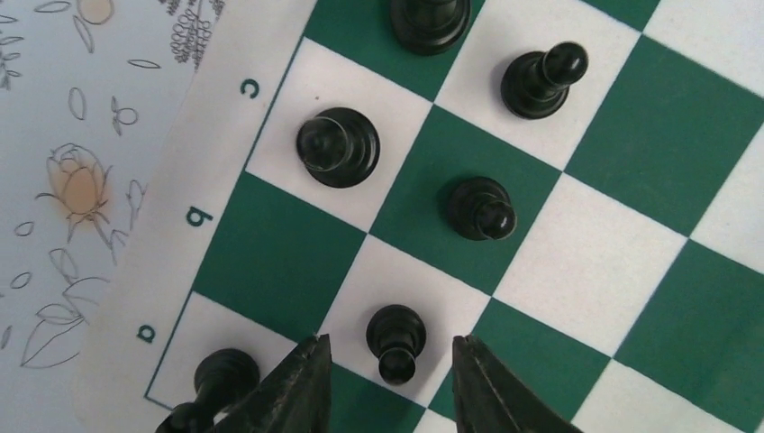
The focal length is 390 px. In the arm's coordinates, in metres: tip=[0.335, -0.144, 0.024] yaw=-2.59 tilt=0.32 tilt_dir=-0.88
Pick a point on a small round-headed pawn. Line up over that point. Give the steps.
Small round-headed pawn: pixel (481, 211)
Spot straight below the gripper: (391, 356)
Offset right in the picture ≈ 0.020 m
Offset up in the picture ≈ 0.037 m
Picture right, in the arm's axes = (cos(yaw), sin(yaw)) = (cos(-2.59), sin(-2.59)) = (-0.852, -0.524)
Picture up, in the arm's axes = (-sin(yaw), cos(yaw)) = (0.524, -0.852)
Move = offset right × picture right + offset up × picture up = 0.020 × (-0.852, -0.524) + 0.037 × (0.524, -0.852) = (0.002, -0.042) m
Goal = tip + move = (0.335, -0.144) + (0.002, -0.042) = (0.337, -0.186) m
Distance to move = √(0.002² + (-0.042)²) = 0.042 m
Already lined up (within 0.02 m)? 0.042 ≥ 0.02, so no
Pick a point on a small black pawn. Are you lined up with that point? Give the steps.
Small black pawn: pixel (542, 72)
Spot straight below the gripper: (391, 356)
Offset right in the picture ≈ 0.032 m
Offset up in the picture ≈ 0.065 m
Picture right, in the arm's axes = (cos(yaw), sin(yaw)) = (cos(-2.59), sin(-2.59)) = (-0.852, -0.524)
Picture up, in the arm's axes = (-sin(yaw), cos(yaw)) = (0.524, -0.852)
Move = offset right × picture right + offset up × picture up = 0.032 × (-0.852, -0.524) + 0.065 × (0.524, -0.852) = (0.007, -0.072) m
Goal = tip + move = (0.335, -0.144) + (0.007, -0.072) = (0.342, -0.216) m
Distance to move = √(0.007² + (-0.072)²) = 0.072 m
Lined up (within 0.02 m)? 0.072 ≥ 0.02, so no
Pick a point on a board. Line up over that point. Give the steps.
Board: pixel (611, 301)
Spot straight below the gripper: (391, 356)
Offset right in the picture ≈ 0.058 m
Offset up in the picture ≈ 0.010 m
Picture right, in the arm's axes = (cos(yaw), sin(yaw)) = (cos(-2.59), sin(-2.59)) = (-0.852, -0.524)
Picture up, in the arm's axes = (-sin(yaw), cos(yaw)) = (0.524, -0.852)
Move = offset right × picture right + offset up × picture up = 0.058 × (-0.852, -0.524) + 0.010 × (0.524, -0.852) = (-0.044, -0.039) m
Goal = tip + move = (0.335, -0.144) + (-0.044, -0.039) = (0.291, -0.183) m
Distance to move = √((-0.044)² + (-0.039)²) = 0.059 m
Already lined up (within 0.02 m)? 0.059 ≥ 0.02, so no
